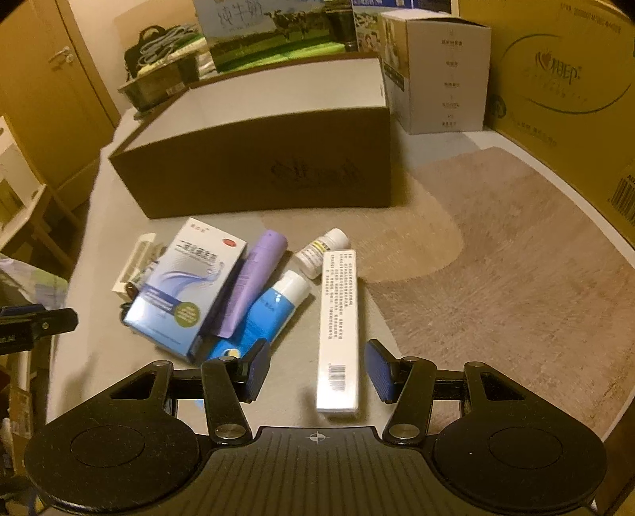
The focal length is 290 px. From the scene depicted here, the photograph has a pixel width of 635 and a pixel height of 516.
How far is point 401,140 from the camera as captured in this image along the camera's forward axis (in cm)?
39.0

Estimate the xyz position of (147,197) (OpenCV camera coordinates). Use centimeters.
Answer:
(-22.7, -10.5, 34.4)

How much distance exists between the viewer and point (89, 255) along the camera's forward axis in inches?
14.88

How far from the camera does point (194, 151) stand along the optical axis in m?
0.278

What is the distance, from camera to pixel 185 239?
0.253 meters

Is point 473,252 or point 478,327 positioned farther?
point 473,252

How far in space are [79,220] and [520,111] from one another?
6.445 feet

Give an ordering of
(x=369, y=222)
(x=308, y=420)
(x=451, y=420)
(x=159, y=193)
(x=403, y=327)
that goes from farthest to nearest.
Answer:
(x=159, y=193)
(x=369, y=222)
(x=403, y=327)
(x=308, y=420)
(x=451, y=420)

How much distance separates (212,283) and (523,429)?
238 mm

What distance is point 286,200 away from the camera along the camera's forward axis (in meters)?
0.325

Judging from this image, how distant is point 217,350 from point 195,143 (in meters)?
0.207

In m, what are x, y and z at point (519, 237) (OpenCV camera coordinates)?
(0.215, -0.039, 0.260)

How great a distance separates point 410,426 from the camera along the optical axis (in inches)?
2.34

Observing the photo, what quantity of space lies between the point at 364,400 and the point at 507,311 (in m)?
0.145

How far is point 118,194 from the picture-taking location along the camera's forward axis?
464 mm

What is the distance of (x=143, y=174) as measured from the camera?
310 millimetres

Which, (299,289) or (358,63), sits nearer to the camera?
(299,289)

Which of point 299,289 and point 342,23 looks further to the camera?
point 342,23

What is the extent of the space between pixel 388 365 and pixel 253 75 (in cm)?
49.6

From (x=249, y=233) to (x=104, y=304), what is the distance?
0.700 feet

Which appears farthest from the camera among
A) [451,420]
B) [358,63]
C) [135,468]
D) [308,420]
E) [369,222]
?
[358,63]

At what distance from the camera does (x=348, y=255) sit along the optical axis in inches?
9.28

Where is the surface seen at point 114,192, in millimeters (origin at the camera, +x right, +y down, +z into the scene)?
(-400, -163, 473)
